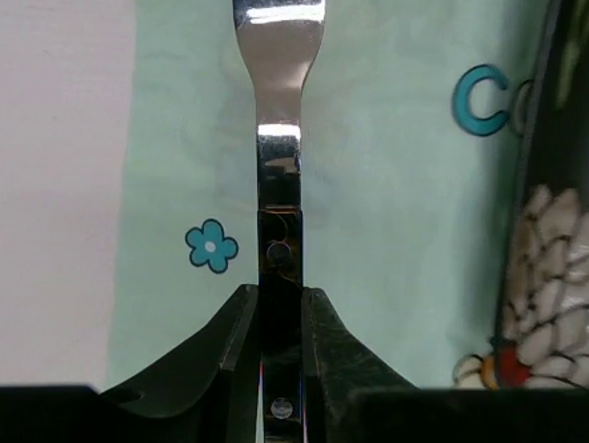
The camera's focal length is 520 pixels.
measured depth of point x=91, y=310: 10 in
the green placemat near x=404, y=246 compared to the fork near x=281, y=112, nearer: the fork
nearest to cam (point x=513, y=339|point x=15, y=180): point x=513, y=339
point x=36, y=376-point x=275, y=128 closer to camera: point x=275, y=128
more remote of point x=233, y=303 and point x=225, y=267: point x=225, y=267
